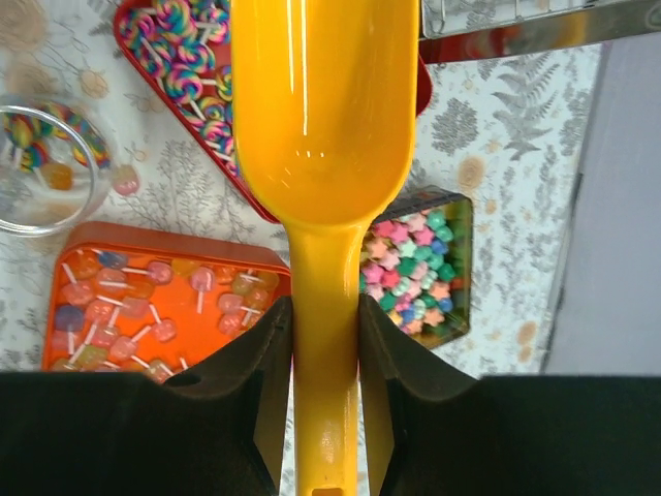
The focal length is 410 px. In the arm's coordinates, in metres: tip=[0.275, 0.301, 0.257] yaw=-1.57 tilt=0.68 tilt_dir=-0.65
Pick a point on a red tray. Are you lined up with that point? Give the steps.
Red tray: at (221, 51)
Going straight down, the gripper lands at: (327, 304)
Error right in the picture: about 0.018 m, ignoring height (the point only appears left of the landing spot because of the viewpoint)
Error up in the picture: about 0.111 m
Picture right, in the arm's axes = (cos(yaw), sin(yaw)) = (cos(-1.57), sin(-1.57)) = (0.001, -1.000)
Picture up, in the arm's axes = (-sin(yaw), cos(yaw)) = (1.000, 0.001)
Move = error right * picture right + error up * picture up = 0.018 * (0.001, -1.000) + 0.111 * (1.000, 0.001) = (0.111, -0.018) m
New position = tip + move = (0.275, 0.301) + (0.111, -0.018) = (0.386, 0.283) m
Length of the move = sqrt(0.111^2 + (-0.018)^2) = 0.112 m
Lined up (within 0.02 m)? 0.112 >= 0.02, so no
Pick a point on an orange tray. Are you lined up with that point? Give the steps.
Orange tray: at (198, 338)
Going straight down, the gripper lands at: (327, 304)
Error right in the picture: about -0.024 m
Error up in the picture: about -0.141 m
Picture right, in the arm's axes = (cos(yaw), sin(yaw)) = (cos(-1.57), sin(-1.57)) = (0.001, -1.000)
Picture up, in the arm's axes = (-sin(yaw), cos(yaw)) = (1.000, 0.001)
Move = error right * picture right + error up * picture up = -0.024 * (0.001, -1.000) + (-0.141) * (1.000, 0.001) = (-0.141, 0.024) m
New position = tip + move = (0.275, 0.301) + (-0.141, 0.024) = (0.134, 0.325) m
Length of the move = sqrt((-0.141)^2 + 0.024^2) = 0.143 m
Lined up (within 0.02 m)? 0.143 >= 0.02, so no
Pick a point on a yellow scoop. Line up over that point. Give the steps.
Yellow scoop: at (324, 67)
Going straight down, the gripper lands at: (327, 304)
Error right in the picture: about 0.003 m
Error up in the picture: about 0.081 m
Picture right, in the arm's axes = (cos(yaw), sin(yaw)) = (cos(-1.57), sin(-1.57)) = (0.001, -1.000)
Picture up, in the arm's axes = (-sin(yaw), cos(yaw)) = (1.000, 0.001)
Move = error right * picture right + error up * picture up = 0.003 * (0.001, -1.000) + 0.081 * (1.000, 0.001) = (0.081, -0.003) m
New position = tip + move = (0.275, 0.301) + (0.081, -0.003) = (0.356, 0.298) m
Length of the move = sqrt(0.081^2 + (-0.003)^2) = 0.081 m
Lined up before moving (within 0.02 m)? 0.081 >= 0.02, so no
